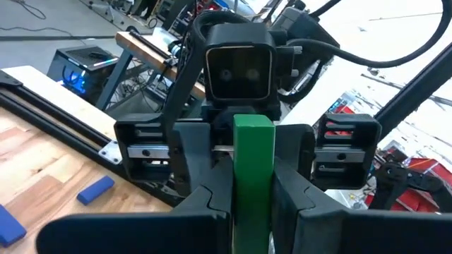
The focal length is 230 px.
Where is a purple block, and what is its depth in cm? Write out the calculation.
Position in the image: (93, 191)
Opposite edges: (79, 201), (110, 178)
Span in the image = √((110 - 79)² + (201 - 178)²) = 39 px
Actual span ≈ 7.2 cm
Distance from the camera = focal length · actual span / span in the image = 230 · 7.2 / 39 = 42.5 cm
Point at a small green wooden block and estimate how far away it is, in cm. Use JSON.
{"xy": [253, 126], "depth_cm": 8.3}
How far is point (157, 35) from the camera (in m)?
1.934
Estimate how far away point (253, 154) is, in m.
0.084
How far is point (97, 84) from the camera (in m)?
1.687
